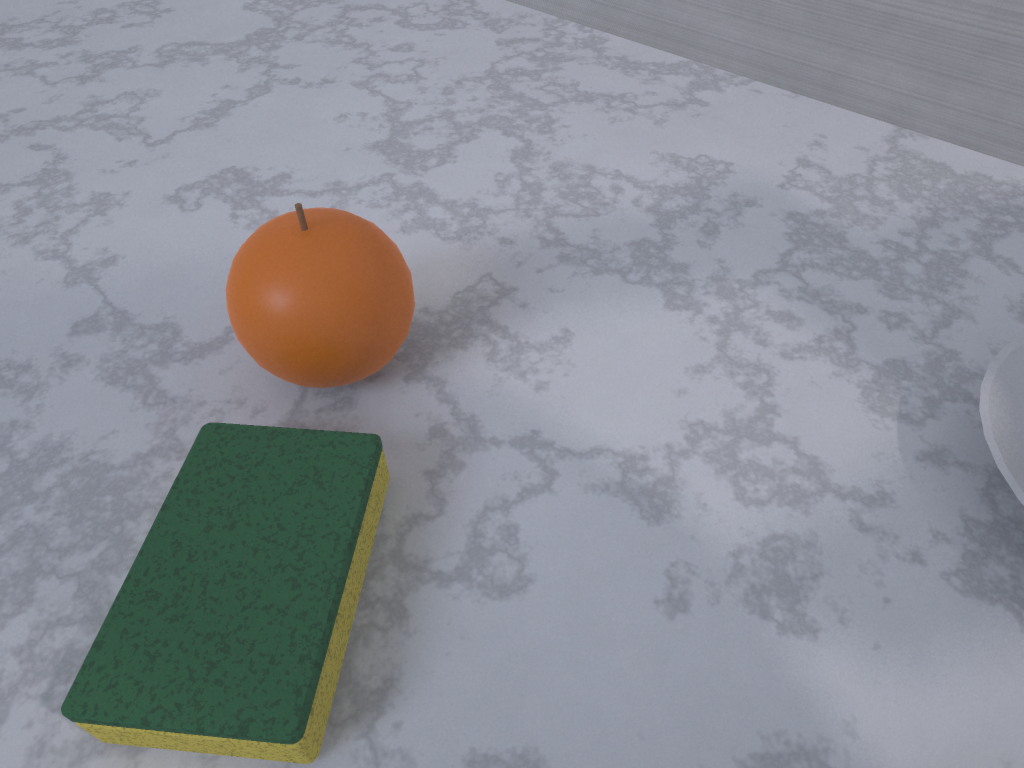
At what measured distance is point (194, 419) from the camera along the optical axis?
0.933 ft

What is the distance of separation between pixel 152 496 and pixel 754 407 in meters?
0.235

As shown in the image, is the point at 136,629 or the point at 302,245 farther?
the point at 302,245

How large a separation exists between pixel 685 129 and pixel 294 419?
0.997 feet

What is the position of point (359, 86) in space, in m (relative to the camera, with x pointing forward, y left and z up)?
(0.483, 0.104, 0.204)

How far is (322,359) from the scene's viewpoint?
10.16 inches

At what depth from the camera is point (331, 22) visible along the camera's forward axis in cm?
55.8

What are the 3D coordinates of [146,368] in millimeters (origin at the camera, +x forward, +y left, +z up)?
(304, 158, 7)

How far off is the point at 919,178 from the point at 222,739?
0.429 m

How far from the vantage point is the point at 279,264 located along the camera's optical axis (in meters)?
0.249

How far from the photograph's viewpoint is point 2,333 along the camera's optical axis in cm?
31.9

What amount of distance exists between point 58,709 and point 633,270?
0.282 m

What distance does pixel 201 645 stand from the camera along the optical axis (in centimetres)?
19.6

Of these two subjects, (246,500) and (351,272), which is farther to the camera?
(351,272)

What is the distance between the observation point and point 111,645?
0.196 meters

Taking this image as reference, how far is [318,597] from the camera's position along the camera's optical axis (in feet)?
0.674

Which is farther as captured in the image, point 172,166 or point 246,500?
point 172,166
